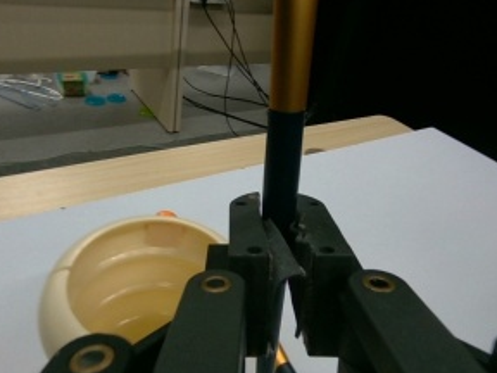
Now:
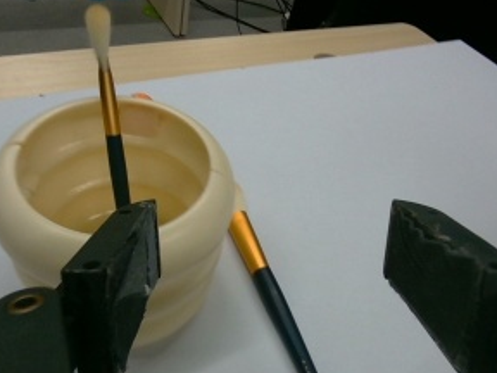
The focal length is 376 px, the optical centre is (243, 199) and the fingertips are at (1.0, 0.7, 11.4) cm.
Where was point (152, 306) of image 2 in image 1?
out of view
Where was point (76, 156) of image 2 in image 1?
[108, 269]
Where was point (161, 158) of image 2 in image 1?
[181, 264]
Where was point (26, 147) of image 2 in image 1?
[73, 270]
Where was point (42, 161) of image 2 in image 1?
[81, 279]
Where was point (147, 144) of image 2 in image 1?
[170, 253]
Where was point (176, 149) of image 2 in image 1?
[196, 256]
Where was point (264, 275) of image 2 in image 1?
[286, 371]
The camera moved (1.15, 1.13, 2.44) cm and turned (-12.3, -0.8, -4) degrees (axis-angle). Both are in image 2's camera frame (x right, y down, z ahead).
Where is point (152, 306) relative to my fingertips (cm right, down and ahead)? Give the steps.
Same point in image 1: out of view, so can't triangulate
Estimated depth ≈ 16.7 cm
Right of the camera = (x − centre x) × depth / focal length = (152 − 243) × 16.7 / 376 = -4.0 cm
Down from the camera = (y − centre y) × depth / focal length = (306 − 199) × 16.7 / 376 = 4.8 cm
Offset = (right, down, depth) − fingertips = (-4.0, 4.8, 16.7) − (1.0, 0.7, 11.4) = (-5.0, 4.1, 5.3) cm
Between the fingers? no
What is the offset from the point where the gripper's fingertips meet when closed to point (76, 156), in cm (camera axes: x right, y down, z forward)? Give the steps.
Same point in image 1: (108, 269)
Lens distortion: small
Without the rotation = (108, 269) rotated by (12.3, 0.8, 4) degrees = (114, 178)
Shift in x = 114 − 76 = 38 px
Pixels from centre = 114 − 243 = -129 px
Depth = (focal length × move right − pixels from centre × move ahead) / shift = (376 × 1.15 − (-129) × 2.44) / 38 = (432.4 − (-314.76)) / 38 = 747.16 / 38 = 19.7 cm
Right of the camera = (x − centre x) × depth / focal length = (76 − 243) × 19.7 / 376 = -8.7 cm
Down from the camera = (y − centre y) × depth / focal length = (156 − 199) × 19.7 / 376 = -2.3 cm
Offset = (right, down, depth) − fingertips = (-8.7, -2.3, 19.7) − (1.0, 0.7, 11.4) = (-9.7, -3.0, 8.3) cm
Between the fingers? no
